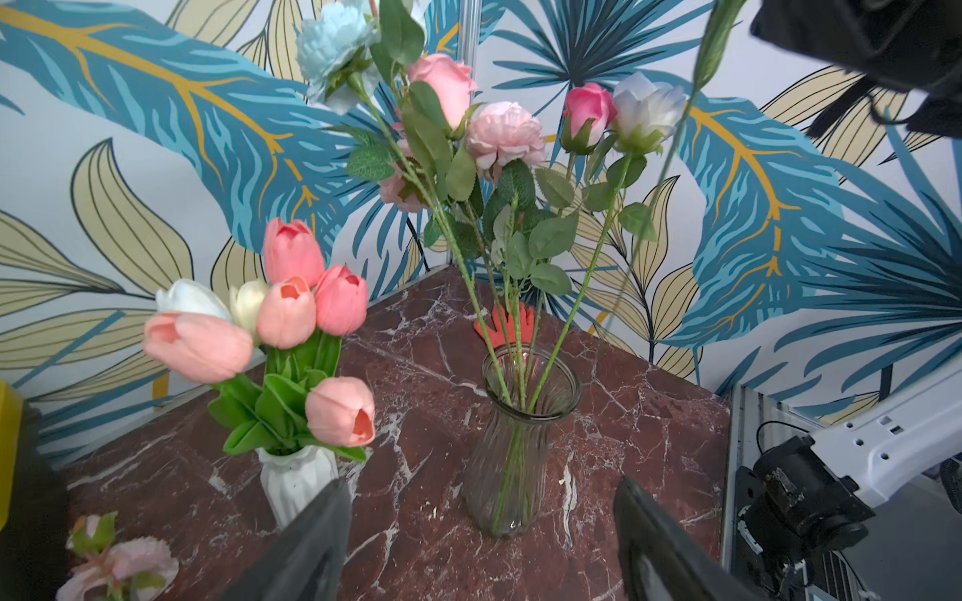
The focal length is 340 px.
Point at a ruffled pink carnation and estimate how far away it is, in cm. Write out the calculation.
Pixel: (502, 138)
Opposite edges: (468, 150), (541, 124)
Span in pixels = sqrt((541 - 468)^2 + (150 - 124)^2) = 77 px
Real span ≈ 6.6 cm
Depth = focal length * real span / span in pixels = 340 * 6.6 / 77 = 29.1 cm
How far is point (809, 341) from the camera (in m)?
0.596
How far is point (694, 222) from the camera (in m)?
0.630
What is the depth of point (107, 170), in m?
0.395
